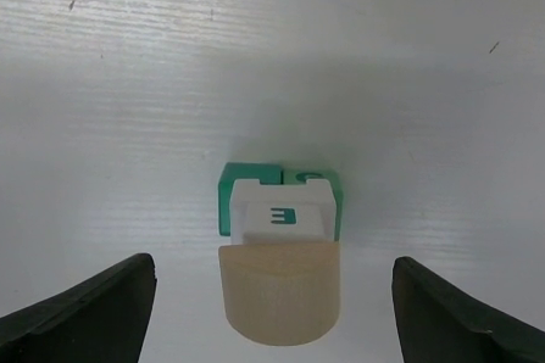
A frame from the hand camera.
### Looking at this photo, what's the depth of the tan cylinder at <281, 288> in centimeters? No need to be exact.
16

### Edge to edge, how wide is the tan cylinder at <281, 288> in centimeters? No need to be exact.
4

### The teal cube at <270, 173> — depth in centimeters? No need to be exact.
24

